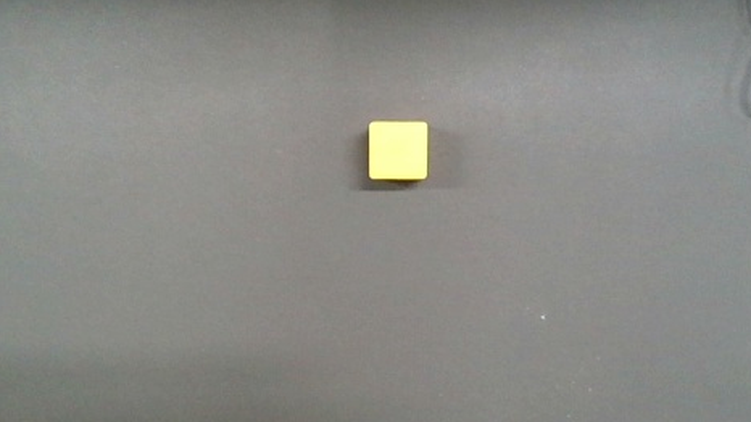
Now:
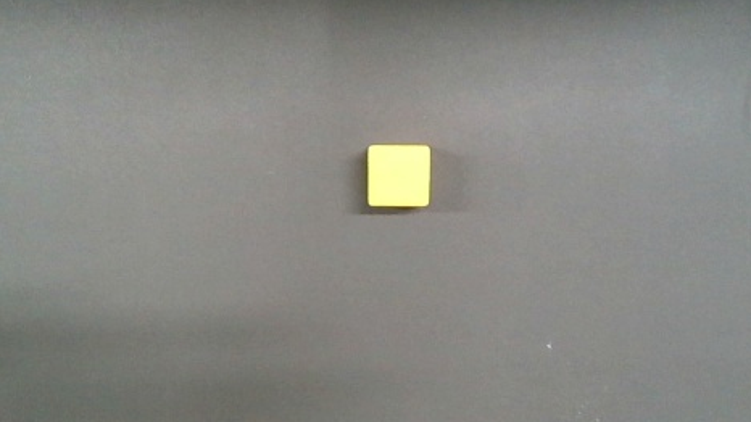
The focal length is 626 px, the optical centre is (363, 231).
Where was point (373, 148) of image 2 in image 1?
[374, 125]
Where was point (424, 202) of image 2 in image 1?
[423, 175]
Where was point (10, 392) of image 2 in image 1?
[27, 362]
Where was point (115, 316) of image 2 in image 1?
[128, 289]
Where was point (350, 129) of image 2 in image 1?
[353, 110]
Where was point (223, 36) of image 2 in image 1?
[233, 22]
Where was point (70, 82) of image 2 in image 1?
[89, 67]
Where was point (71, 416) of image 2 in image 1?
[85, 386]
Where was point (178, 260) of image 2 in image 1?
[189, 234]
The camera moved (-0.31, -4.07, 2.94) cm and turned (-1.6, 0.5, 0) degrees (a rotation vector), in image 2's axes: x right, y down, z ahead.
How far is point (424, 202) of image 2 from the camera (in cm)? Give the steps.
Match in image 1: (423, 175)
Lens distortion: small
With the camera's turn undone = (423, 175) rotated by (1.6, -0.5, 0) degrees = (418, 157)
Shift in y = 157 − 202 = -45 px
Pixels from centre = 157 − 231 = -74 px
Depth = (focal length × move down − pixels from centre × move ahead) ÷ shift = (626 × (-4.07) − (-74) × 2.94) ÷ (-45) = (-2547.82 − (-217.56)) ÷ (-45) = -2330.26 ÷ (-45) = 51.8 cm
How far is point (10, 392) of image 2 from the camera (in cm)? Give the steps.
Match in image 1: (27, 362)
Lens distortion: small
With the camera's turn undone = (27, 362) rotated by (1.6, -0.5, 0) degrees = (22, 344)
Shift in y = 344 − 392 = -48 px
Pixels from centre = 344 − 231 = 113 px
Depth = (focal length × move down − pixels from centre × move ahead) ÷ shift = (626 × (-4.07) − 113 × 2.94) ÷ (-48) = (-2547.82 − 332.22) ÷ (-48) = -2880.04 ÷ (-48) = 60.0 cm
